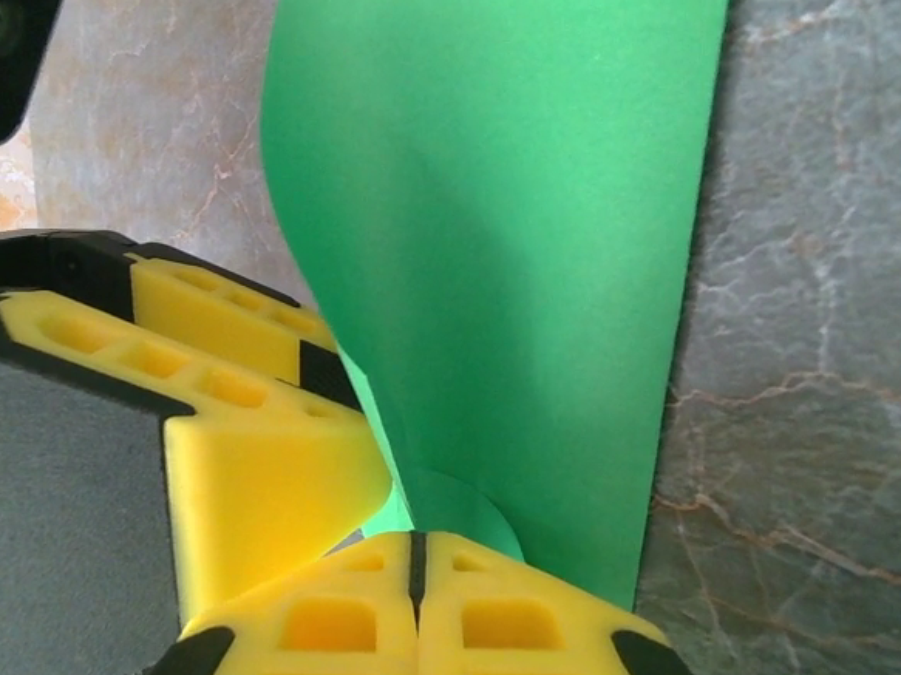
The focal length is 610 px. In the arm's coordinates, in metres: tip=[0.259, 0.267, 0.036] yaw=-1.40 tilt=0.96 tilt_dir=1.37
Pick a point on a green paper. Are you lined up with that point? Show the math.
Green paper: pixel (484, 135)
Spot straight below the gripper: (502, 531)
Offset right in the picture ≈ -0.006 m
Offset up in the picture ≈ 0.066 m
Picture right, in the arm's axes = (cos(yaw), sin(yaw)) = (cos(-1.40), sin(-1.40)) = (0.170, -0.985)
Picture up, in the arm's axes = (-sin(yaw), cos(yaw)) = (0.985, 0.170)
Move = offset right × picture right + offset up × picture up = -0.006 × (0.170, -0.985) + 0.066 × (0.985, 0.170) = (0.064, 0.017) m
Target = tip + move = (0.259, 0.267) + (0.064, 0.017) = (0.323, 0.284) m
Length of the move = √(0.064² + 0.017²) = 0.066 m
Lined up (within 0.02 m)? 0.066 ≥ 0.02, so no
